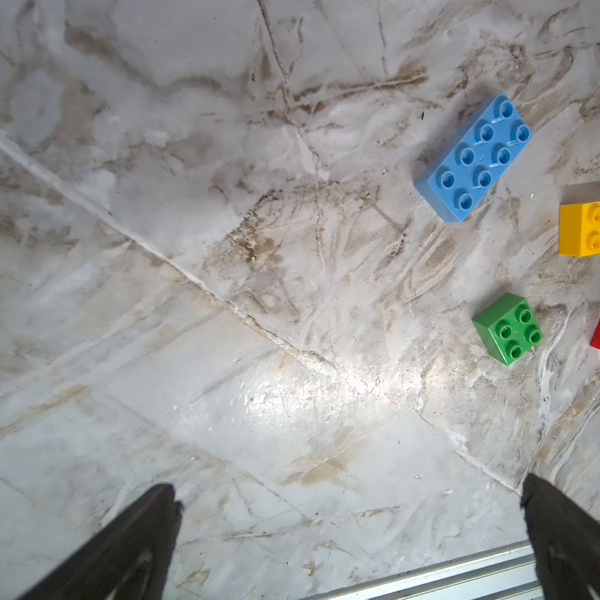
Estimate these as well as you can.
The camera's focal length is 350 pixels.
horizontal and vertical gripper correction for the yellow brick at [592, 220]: 153mm to the right; 31mm up.
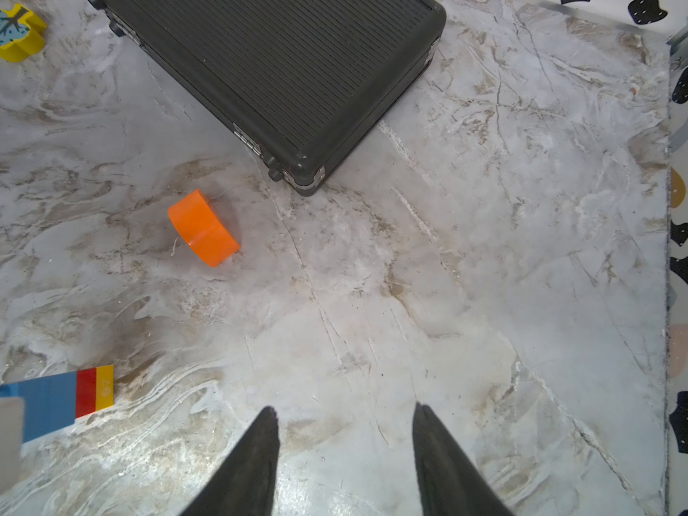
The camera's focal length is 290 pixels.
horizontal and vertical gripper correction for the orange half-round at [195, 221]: 132mm to the left; 3mm up.
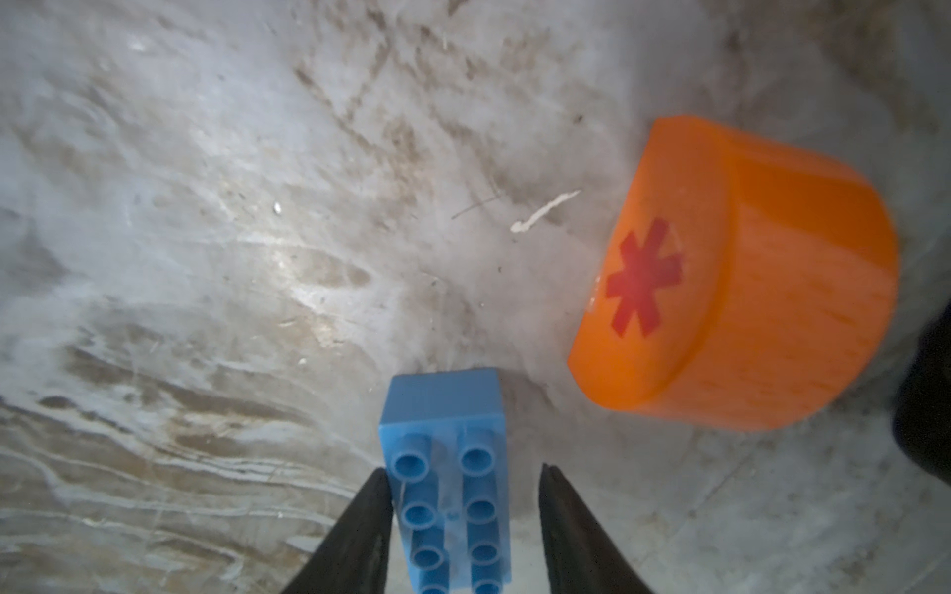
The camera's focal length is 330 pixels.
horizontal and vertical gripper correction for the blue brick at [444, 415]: 7mm to the left; 26mm up.
